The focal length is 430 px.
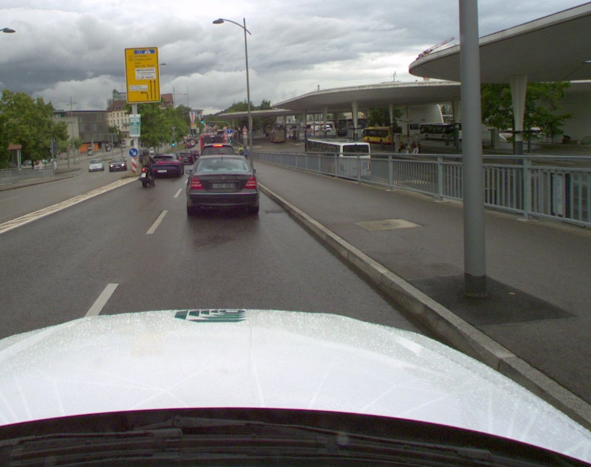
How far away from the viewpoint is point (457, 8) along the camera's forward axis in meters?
3.82

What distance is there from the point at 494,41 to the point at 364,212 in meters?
10.7

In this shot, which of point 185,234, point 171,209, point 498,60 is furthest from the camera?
point 498,60

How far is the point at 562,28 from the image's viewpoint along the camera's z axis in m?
13.4

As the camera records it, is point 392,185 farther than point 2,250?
Yes

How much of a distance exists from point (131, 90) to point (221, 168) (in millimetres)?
20534

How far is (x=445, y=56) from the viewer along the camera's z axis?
18.6 meters

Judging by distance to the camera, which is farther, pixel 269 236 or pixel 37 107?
pixel 37 107

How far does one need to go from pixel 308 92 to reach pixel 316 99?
1.28m

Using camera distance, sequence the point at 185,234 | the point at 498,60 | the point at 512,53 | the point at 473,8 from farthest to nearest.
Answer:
the point at 498,60
the point at 512,53
the point at 185,234
the point at 473,8

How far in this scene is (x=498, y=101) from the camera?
37.3m

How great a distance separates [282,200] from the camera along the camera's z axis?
1146cm

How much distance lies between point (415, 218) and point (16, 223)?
314 inches

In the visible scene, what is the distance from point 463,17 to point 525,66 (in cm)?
1777

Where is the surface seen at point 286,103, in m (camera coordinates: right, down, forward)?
(-1.26, -16.50, 54.68)

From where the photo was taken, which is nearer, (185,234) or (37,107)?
(185,234)

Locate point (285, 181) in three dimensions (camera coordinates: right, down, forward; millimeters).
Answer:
(-516, -2019, 16975)

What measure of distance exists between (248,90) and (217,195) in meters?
15.4

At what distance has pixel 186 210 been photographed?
34.5 feet

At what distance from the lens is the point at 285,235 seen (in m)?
7.89

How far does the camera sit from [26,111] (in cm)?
4818

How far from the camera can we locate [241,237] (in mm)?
7551

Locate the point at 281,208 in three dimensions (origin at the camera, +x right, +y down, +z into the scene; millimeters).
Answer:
(-425, -617, 10923)
